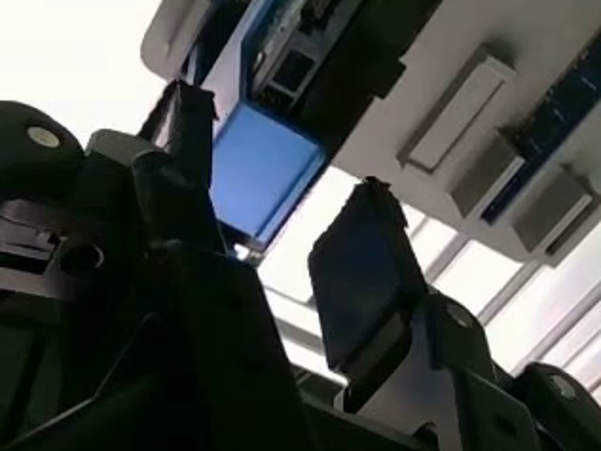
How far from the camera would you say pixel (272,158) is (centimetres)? approximately 15.8 centimetres
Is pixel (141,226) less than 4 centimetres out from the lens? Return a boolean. false
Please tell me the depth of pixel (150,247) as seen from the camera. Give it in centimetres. approximately 9.5 centimetres
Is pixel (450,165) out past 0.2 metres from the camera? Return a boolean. true
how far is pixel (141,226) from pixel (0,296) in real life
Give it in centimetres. approximately 2.2 centimetres
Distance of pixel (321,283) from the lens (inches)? approximately 6.0 inches
